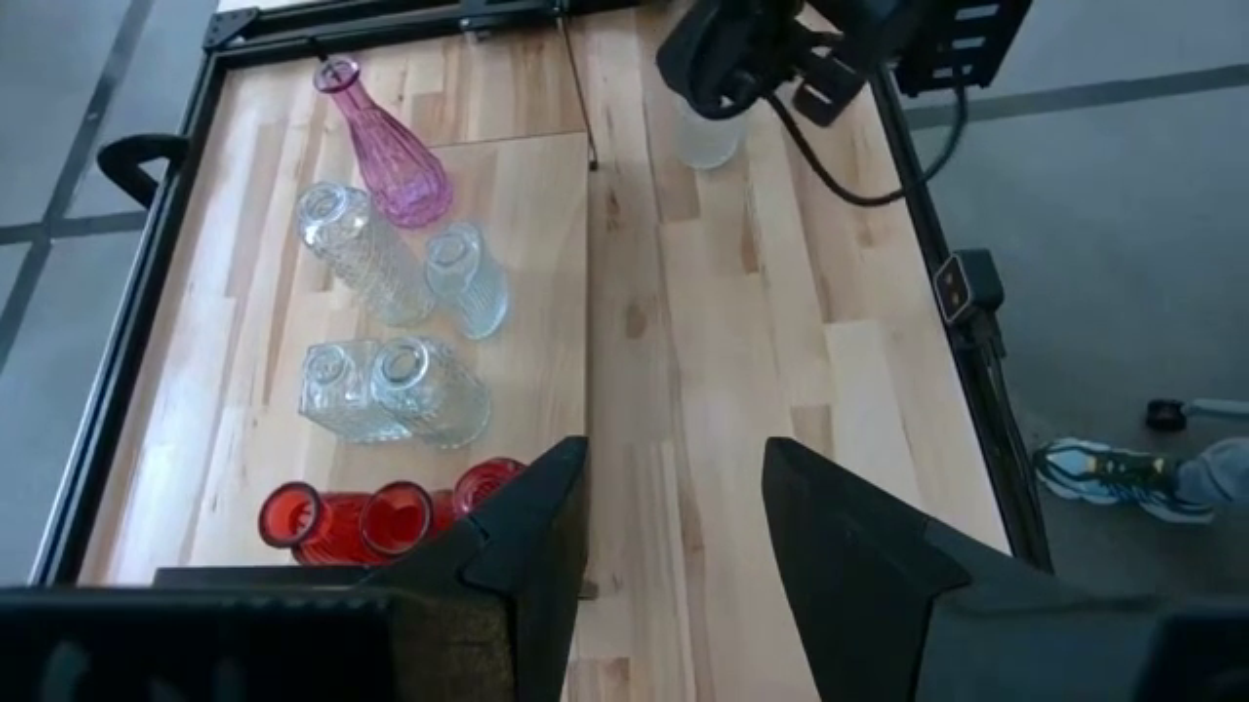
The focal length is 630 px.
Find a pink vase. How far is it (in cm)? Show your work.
Pixel: (401, 168)
Endpoints: (344, 57), (427, 222)
Span in the image = √((427 - 344)² + (222 - 57)²) = 185 px
True span ≈ 14.7 cm
Depth = focal length × true span / span in the image = 630 × 14.7 / 185 = 50.1 cm
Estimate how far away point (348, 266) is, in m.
0.441
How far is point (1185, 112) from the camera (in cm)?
157.1
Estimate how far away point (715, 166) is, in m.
0.607
